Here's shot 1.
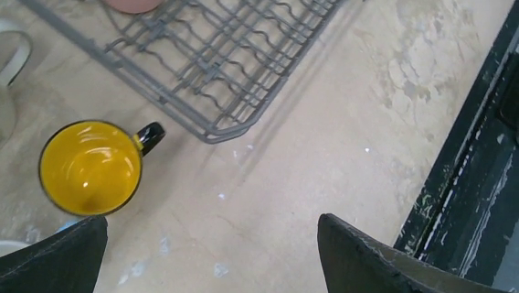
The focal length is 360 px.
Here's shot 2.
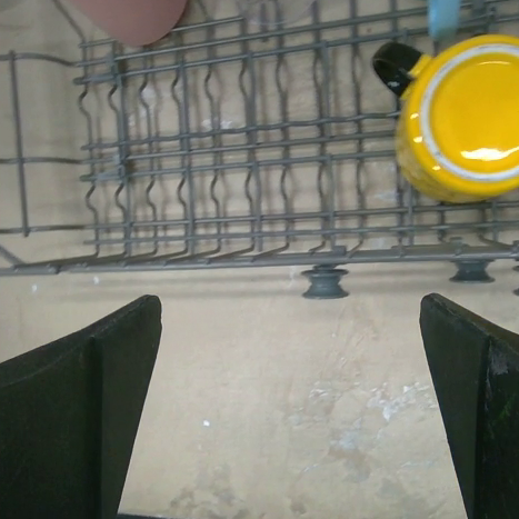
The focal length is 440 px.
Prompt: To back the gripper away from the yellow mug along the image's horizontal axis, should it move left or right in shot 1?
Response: Right.

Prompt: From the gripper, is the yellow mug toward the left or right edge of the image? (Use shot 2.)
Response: Right.

